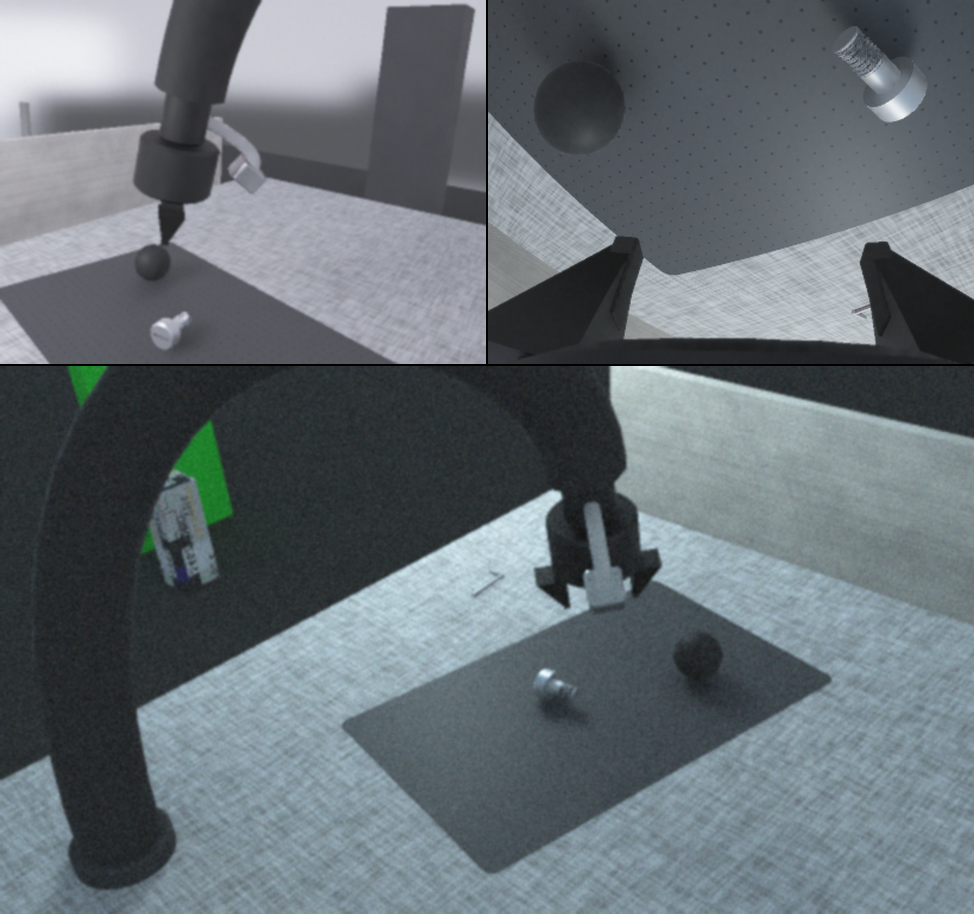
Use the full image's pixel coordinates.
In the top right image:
Prompt: Please estimate how far the ball lies ahead of the gripper tips along its pointing axis.
(A) 5 cm
(B) 3 cm
(C) 12 cm
(D) 7 cm
Response: D

Prompt: Is the ball to the gripper's left or to its right?
(A) right
(B) left
Response: B

Prompt: Estimate how much forward motion is left before the fingertips draw even with the bolt.
(A) 8 cm
(B) 17 cm
(C) 4 cm
Response: A

Prompt: vertical offset of the ball from the tool axis in the gripper's frame in cm? A rough figure will do.
Response: up: 1 cm

